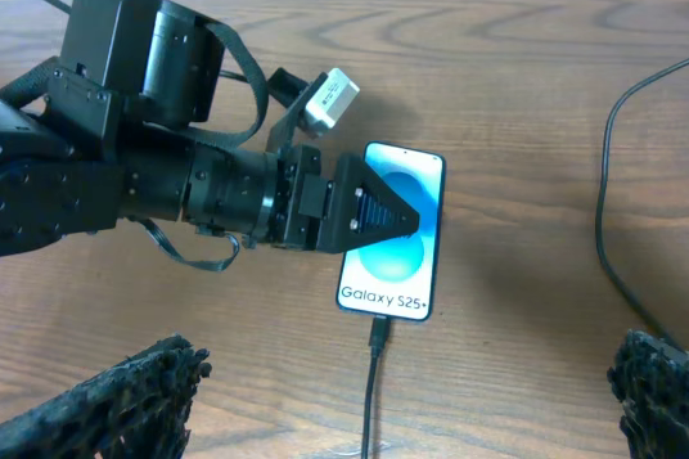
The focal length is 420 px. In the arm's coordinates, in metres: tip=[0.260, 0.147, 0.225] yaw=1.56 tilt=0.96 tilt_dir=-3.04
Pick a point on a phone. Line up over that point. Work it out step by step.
Phone: at (388, 268)
Going straight down, the gripper lands at: (448, 436)
Gap right in the picture ≈ -0.042 m
Gap up in the picture ≈ 0.125 m
Picture right, in the arm's axes = (cos(yaw), sin(yaw)) = (cos(1.56), sin(1.56)) = (0.011, 1.000)
Picture up, in the arm's axes = (-sin(yaw), cos(yaw)) = (-1.000, 0.011)
Move = gap right · picture right + gap up · picture up = -0.042 · (0.011, 1.000) + 0.125 · (-1.000, 0.011) = (-0.125, -0.041) m
Target = tip + move = (0.260, 0.147) + (-0.125, -0.041) = (0.135, 0.106) m
Length of the move = √((-0.125)² + (-0.041)²) = 0.132 m
Lined up to begin with (within 0.02 m)? 0.132 ≥ 0.02, so no
